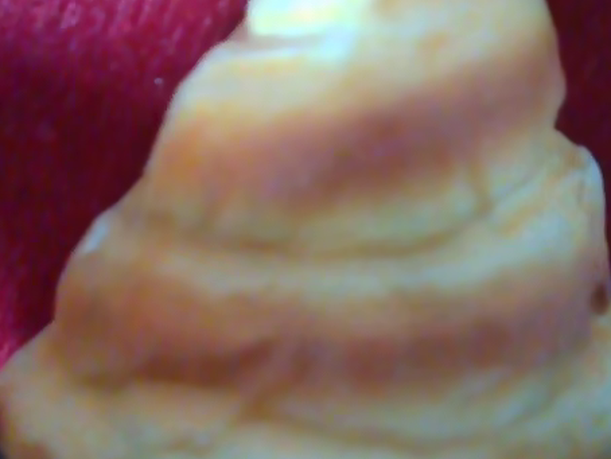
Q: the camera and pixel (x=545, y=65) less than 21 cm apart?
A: yes
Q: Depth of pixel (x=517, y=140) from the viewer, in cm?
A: roughly 8.8 cm
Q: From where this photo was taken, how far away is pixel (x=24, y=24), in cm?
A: roughly 10.5 cm
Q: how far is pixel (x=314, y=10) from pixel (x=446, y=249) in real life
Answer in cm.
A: roughly 2.8 cm
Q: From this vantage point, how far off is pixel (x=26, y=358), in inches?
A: roughly 4.1 in
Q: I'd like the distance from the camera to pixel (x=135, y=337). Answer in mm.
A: roughly 90 mm
